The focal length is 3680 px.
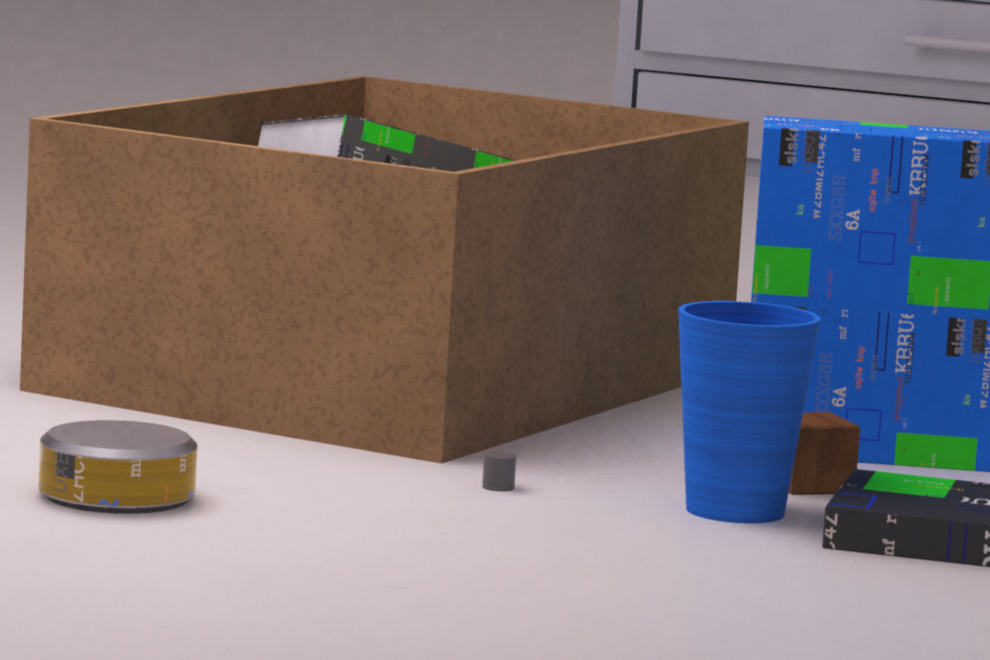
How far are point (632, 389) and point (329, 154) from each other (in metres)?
0.245

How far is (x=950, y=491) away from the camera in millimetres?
2035

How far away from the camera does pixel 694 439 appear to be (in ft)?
6.674

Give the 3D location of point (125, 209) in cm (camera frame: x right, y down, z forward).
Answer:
(-22.3, -7.3, 222.5)

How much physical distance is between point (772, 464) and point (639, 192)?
0.343 m

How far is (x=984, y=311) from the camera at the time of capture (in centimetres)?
219.2

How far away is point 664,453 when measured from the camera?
2208 millimetres

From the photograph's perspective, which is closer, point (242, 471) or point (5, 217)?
point (242, 471)

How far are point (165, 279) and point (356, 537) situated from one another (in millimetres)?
330

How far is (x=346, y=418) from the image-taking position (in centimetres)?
216.8

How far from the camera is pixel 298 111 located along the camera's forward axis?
251.4 cm

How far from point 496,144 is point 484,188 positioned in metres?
0.406

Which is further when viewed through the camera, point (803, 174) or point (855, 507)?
point (803, 174)

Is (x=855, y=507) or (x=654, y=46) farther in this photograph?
(x=654, y=46)

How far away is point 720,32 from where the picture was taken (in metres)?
3.482

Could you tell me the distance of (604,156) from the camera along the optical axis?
2.275 meters

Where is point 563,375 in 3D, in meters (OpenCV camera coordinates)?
(0.042, 0.028, 2.265)
